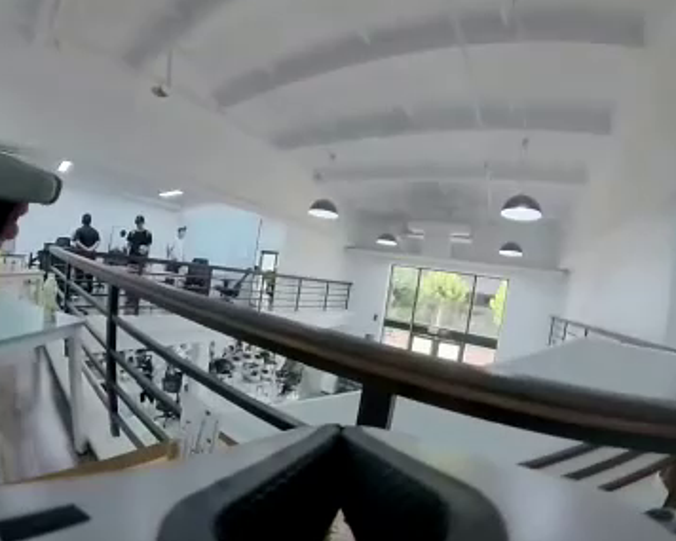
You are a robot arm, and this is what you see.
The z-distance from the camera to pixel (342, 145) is 509 centimetres.
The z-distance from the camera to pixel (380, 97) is 373 centimetres.
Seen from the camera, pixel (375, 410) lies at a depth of 49 centimetres.
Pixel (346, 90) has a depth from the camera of 367 centimetres.
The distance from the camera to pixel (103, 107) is 337 centimetres.
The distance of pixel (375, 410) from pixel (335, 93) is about 435 centimetres.
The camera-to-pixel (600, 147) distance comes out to 312 centimetres.
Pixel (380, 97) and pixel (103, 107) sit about 416 centimetres from each other.
